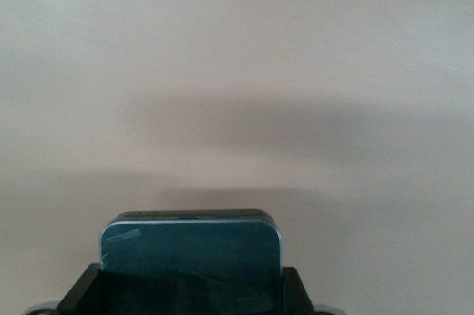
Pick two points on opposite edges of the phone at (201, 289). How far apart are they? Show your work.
Physical size ≈ 6.8 cm
Opposite edges: (107, 289), (281, 289)
Size in the image = 281 - 107 = 174 px
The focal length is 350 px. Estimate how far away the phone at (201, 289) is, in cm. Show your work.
Depth = focal length * physical size / size in the image = 350 * 6.8 / 174 = 13.7 cm
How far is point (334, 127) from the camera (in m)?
0.21
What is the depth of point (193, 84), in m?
0.20
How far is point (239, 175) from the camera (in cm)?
21.2
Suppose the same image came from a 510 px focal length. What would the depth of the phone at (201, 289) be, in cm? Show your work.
Depth = focal length * physical size / size in the image = 510 * 6.8 / 174 = 19.9 cm
